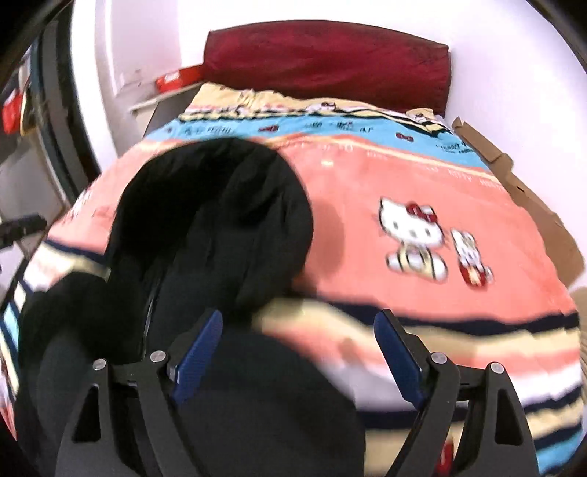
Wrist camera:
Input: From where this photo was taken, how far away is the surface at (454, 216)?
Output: 42.8 cm.
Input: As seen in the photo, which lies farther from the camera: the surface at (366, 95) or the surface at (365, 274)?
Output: The surface at (366, 95).
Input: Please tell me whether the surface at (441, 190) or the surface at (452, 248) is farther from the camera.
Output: The surface at (441, 190).
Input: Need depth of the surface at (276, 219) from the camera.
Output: 30.3 cm.
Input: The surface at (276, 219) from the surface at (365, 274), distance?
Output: 15.4 cm.
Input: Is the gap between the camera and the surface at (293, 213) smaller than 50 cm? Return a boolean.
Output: True
